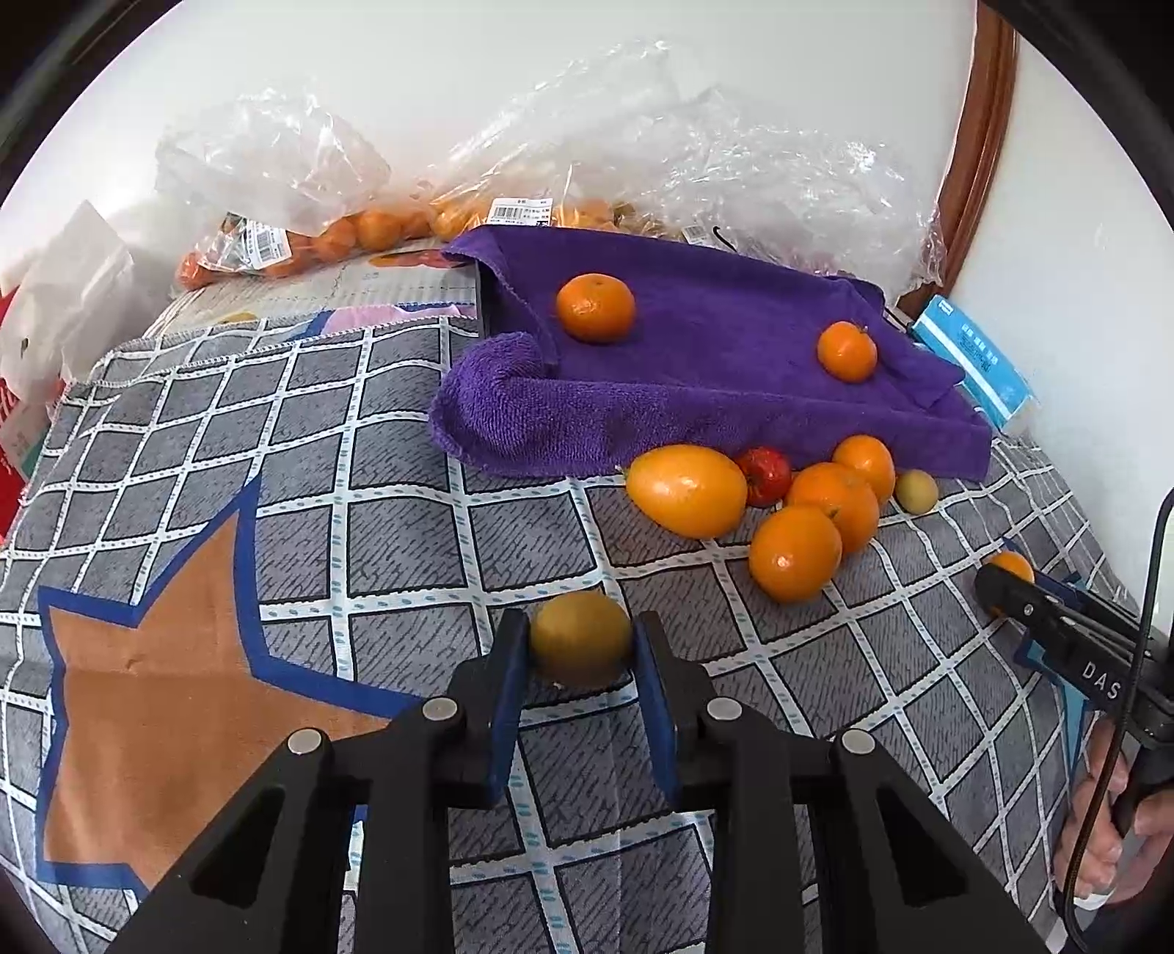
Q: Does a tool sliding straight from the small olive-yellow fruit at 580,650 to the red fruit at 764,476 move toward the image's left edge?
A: No.
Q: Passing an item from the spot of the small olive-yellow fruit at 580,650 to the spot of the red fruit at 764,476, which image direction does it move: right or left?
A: Right.
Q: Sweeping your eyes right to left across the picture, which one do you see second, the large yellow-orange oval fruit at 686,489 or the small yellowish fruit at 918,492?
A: The large yellow-orange oval fruit.
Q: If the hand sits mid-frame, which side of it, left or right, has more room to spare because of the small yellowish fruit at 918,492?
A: Left.
